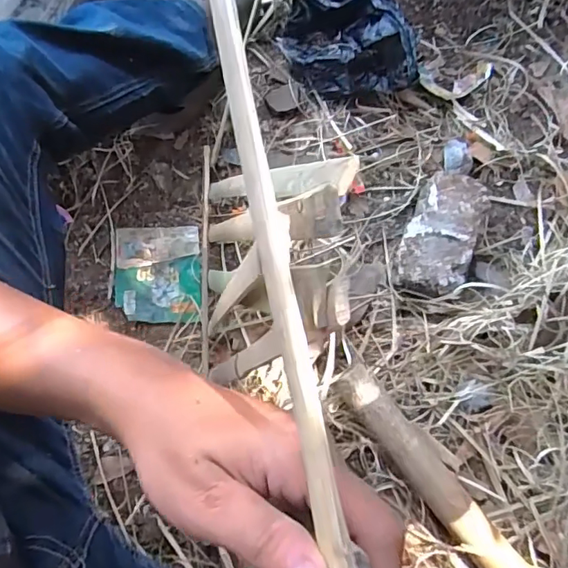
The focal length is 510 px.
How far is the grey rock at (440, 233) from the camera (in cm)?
66.9
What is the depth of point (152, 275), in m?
0.685
